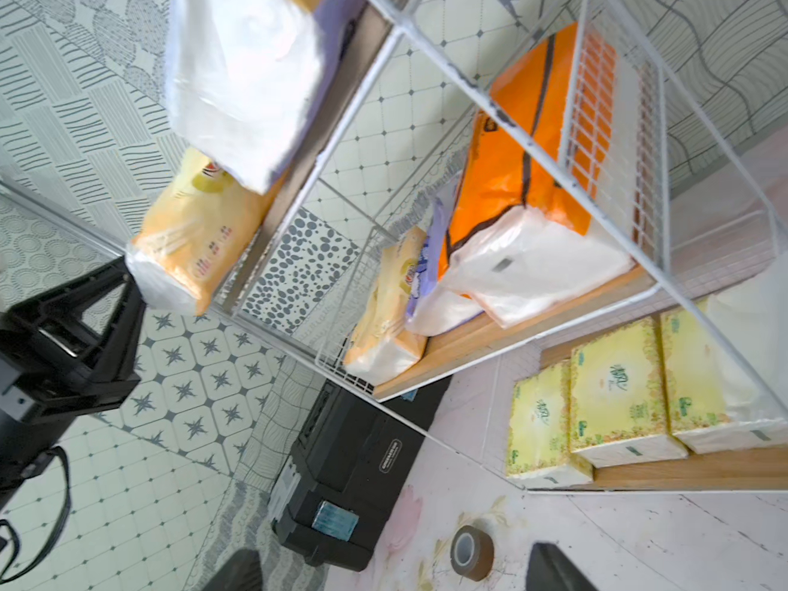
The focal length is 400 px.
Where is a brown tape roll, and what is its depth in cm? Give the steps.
Position in the image: (473, 551)
Endpoints: (451, 547), (493, 558)
Size in pixels = √((493 − 451)² + (558 − 547)²) = 43 px
Physical size ≈ 5.7 cm
Distance from the camera = focal length × physical size ÷ size in pixels = 400 × 5.7 ÷ 43 = 53.0 cm
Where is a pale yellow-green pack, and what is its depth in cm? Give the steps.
Position in the image: (621, 431)
Endpoints: (570, 410), (662, 388)
Size in pixels = √((662 − 570)² + (410 − 388)²) = 95 px
Physical size ≈ 8.9 cm
Distance from the camera = focal length × physical size ÷ size in pixels = 400 × 8.9 ÷ 95 = 37.5 cm
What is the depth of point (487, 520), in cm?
55.3
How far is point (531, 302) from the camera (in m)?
0.242
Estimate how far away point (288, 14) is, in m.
0.133
